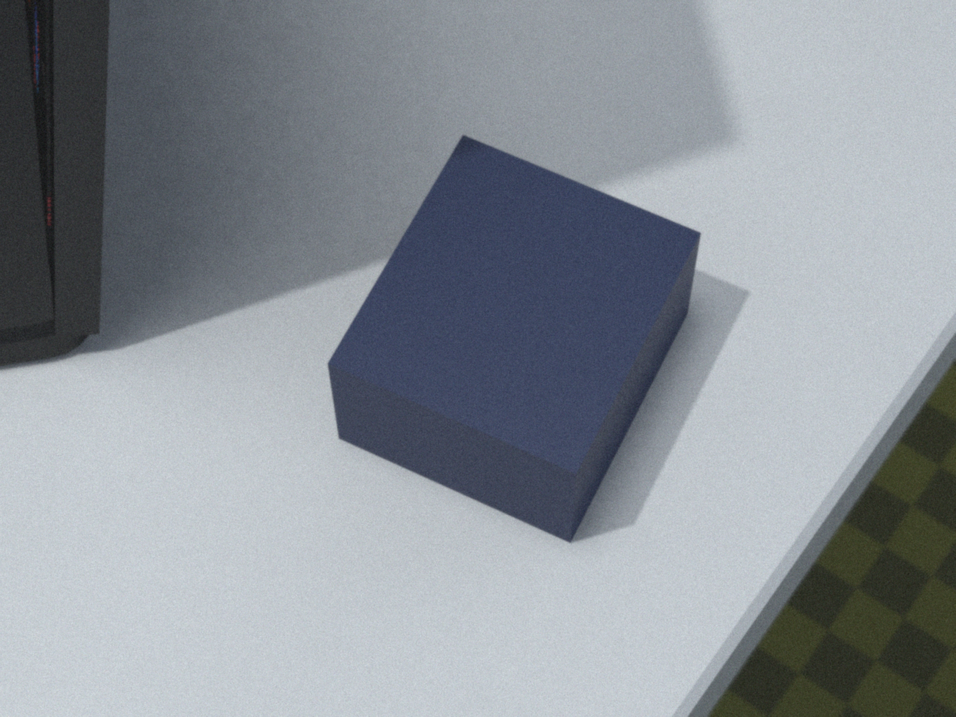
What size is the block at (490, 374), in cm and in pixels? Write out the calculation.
True span ≈ 6.0 cm
Endpoints: (441, 485), (578, 182)
Span in pixels = √((578 − 441)² + (485 − 182)²) = 333 px
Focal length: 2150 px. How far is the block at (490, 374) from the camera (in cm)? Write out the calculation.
Depth = focal length × true span ÷ span in pixels = 2150 × 6.0 ÷ 333 = 38.7 cm
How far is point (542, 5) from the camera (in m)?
0.438
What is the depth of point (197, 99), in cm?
42.8
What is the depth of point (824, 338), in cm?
40.2
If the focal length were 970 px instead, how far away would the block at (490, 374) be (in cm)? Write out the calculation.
Depth = focal length × true span ÷ span in pixels = 970 × 6.0 ÷ 333 = 17.5 cm
